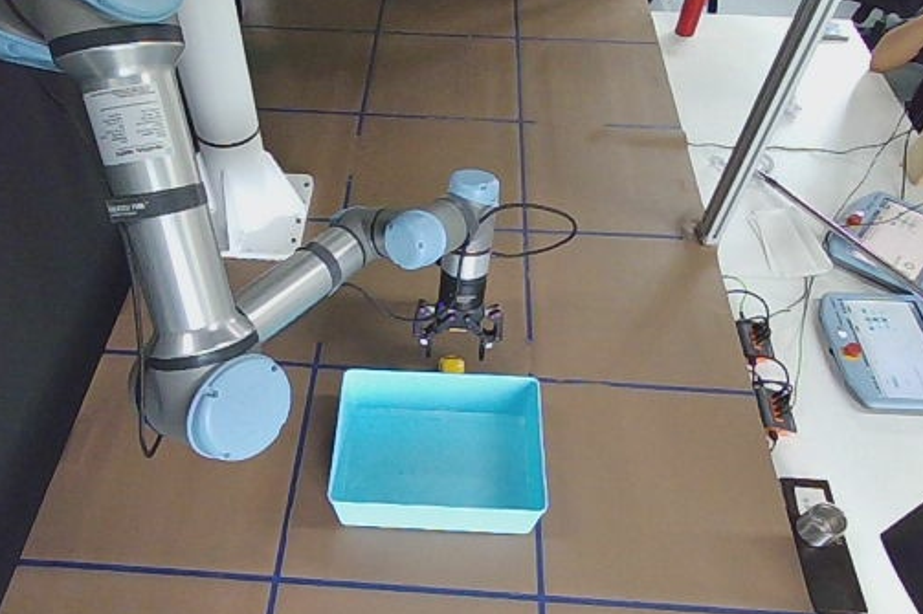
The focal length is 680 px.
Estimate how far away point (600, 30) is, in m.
1.955
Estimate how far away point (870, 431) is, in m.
1.298
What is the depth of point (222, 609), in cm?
100.0
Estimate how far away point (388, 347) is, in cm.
127.9
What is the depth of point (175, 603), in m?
1.003
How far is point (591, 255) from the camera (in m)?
1.421
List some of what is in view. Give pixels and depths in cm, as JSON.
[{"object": "white folded cloth", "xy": [780, 241], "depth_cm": 158.9}, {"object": "black power strip", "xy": [777, 416], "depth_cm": 127.7}, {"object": "small metal cup", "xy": [819, 525], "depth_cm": 108.2}]
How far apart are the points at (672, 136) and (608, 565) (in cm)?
113.2
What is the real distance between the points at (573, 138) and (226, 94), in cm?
86.6
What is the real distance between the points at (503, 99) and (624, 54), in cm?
40.7
